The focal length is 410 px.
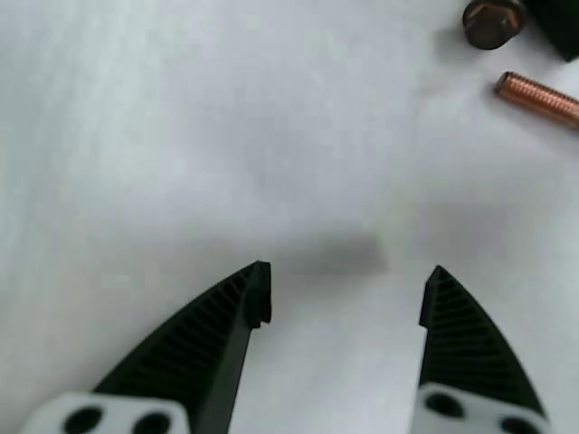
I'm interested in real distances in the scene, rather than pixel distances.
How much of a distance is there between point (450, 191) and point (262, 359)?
0.308 ft

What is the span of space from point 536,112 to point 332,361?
122mm

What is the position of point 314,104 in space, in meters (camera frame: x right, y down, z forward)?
(0.009, -0.043, 0.157)

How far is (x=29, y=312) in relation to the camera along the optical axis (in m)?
0.16

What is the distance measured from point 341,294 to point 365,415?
1.75 inches

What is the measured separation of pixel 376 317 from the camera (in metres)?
0.15

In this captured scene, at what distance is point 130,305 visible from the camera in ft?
0.52

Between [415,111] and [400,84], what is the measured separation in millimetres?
12

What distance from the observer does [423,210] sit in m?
0.15

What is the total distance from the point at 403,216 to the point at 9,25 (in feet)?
0.57

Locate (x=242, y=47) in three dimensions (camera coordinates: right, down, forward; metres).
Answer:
(-0.019, -0.067, 0.162)

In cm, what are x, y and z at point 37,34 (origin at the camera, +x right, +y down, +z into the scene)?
(-10.2, -7.4, 16.5)

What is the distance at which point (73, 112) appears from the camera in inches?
6.39

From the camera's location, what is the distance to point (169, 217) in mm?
159

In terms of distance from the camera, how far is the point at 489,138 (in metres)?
0.16

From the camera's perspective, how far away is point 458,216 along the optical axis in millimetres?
152

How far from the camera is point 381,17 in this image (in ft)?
0.53
